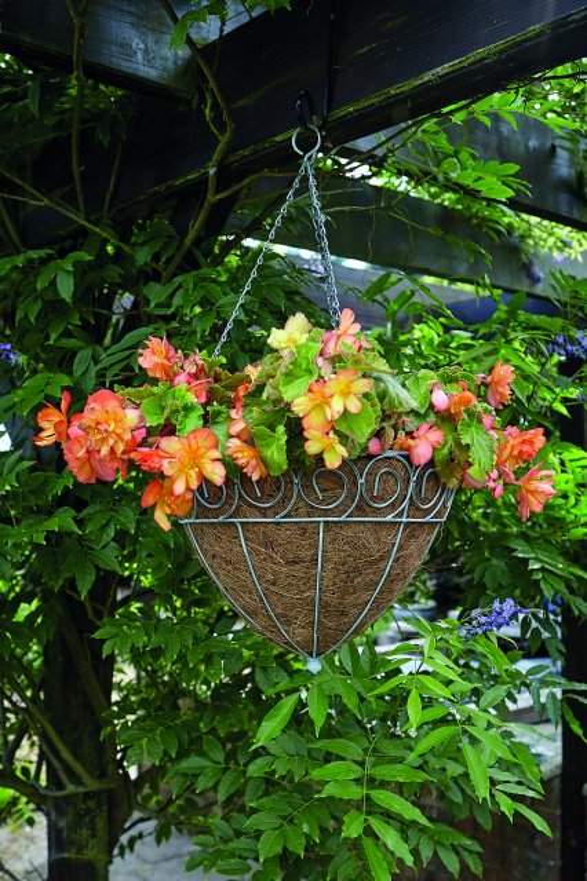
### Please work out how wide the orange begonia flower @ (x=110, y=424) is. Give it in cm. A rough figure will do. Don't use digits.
Eight centimetres.

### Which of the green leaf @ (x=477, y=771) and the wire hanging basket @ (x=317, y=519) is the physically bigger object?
The wire hanging basket.

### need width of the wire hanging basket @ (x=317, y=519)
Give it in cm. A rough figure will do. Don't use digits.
Thirty-two centimetres.

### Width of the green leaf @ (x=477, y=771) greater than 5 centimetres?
No.

